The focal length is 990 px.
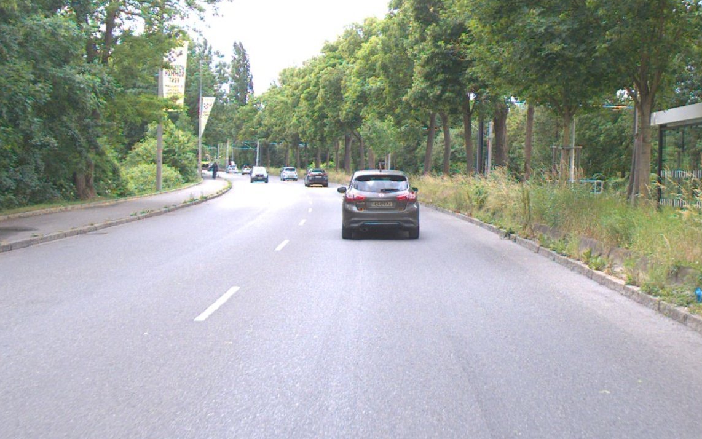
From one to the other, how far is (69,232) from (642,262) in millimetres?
14211

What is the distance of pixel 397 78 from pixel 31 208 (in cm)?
2297

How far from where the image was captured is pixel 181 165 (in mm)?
77542

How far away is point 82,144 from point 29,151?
2.90 m

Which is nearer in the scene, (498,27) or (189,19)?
(498,27)

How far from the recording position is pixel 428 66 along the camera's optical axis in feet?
125

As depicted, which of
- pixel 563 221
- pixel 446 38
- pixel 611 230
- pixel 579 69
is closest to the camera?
pixel 611 230

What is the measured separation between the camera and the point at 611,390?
23.0ft

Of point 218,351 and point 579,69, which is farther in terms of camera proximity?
point 579,69

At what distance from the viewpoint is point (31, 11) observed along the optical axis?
2496 cm

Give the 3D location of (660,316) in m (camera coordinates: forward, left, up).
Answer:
(10.57, -3.35, -1.01)

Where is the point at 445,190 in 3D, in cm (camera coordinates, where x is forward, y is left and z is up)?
(4005, -385, 114)

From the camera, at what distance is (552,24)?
17553 mm

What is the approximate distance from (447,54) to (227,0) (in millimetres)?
8732

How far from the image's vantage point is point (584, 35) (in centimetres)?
1815

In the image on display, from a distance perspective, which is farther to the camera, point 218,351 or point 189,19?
point 189,19

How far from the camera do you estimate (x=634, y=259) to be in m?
13.6

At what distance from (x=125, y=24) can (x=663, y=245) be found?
3361cm

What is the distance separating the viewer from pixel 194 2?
1549 inches

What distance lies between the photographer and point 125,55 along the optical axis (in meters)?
37.1

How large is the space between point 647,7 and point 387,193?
22.3 feet

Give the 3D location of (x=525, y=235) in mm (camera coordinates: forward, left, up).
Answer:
(21287, -3778, -334)

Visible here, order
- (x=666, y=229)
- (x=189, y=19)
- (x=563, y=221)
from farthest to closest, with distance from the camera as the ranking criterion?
1. (x=189, y=19)
2. (x=563, y=221)
3. (x=666, y=229)
